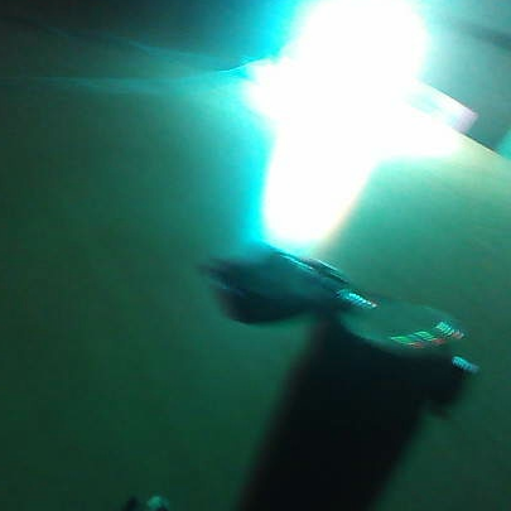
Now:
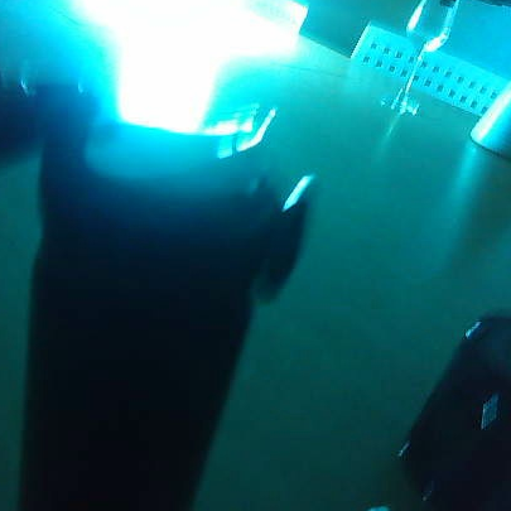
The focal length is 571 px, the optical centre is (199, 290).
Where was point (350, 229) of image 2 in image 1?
[491, 339]
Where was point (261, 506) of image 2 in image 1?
out of view
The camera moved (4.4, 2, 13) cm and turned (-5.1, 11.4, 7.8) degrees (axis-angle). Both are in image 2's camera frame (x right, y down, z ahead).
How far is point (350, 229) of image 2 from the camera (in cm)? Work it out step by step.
Match in image 1: (491, 339)
Lens distortion: small
Corrected for the turn = (491, 339) rotated by (5.1, -11.4, -7.8) degrees = (360, 257)
Shift in y = 257 - 229 = 28 px
Pixels from centre = 257 - 290 = -33 px
Depth = (focal length * move down - pixels from centre * move ahead) / shift = (571 * 2 - (-33) * 13) / 28 = (1142 - (-429)) / 28 = 1571 / 28 = 56.1 cm
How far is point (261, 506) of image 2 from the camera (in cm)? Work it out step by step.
Match in image 1: out of view, so can't triangulate
Estimated depth: about 29.6 cm
